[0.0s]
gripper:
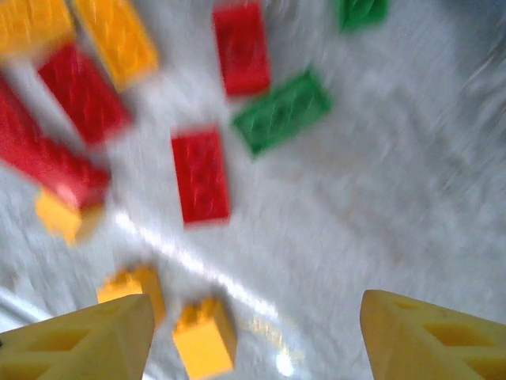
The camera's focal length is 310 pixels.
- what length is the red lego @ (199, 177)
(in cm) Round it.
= 6
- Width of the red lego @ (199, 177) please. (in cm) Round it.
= 3
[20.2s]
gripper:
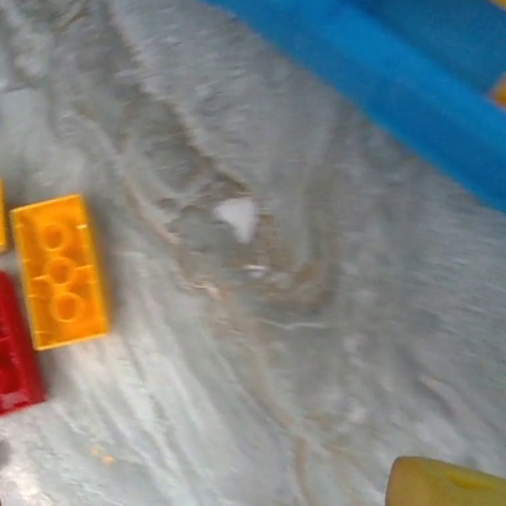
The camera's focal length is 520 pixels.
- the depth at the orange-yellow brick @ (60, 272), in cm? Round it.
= 23
